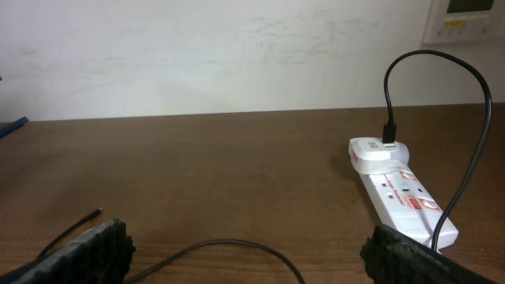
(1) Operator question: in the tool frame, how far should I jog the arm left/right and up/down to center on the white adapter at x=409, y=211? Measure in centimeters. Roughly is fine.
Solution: It's 18 centimeters right and 12 centimeters down.
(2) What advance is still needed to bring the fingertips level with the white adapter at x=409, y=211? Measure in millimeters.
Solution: I'd say 159 millimeters.
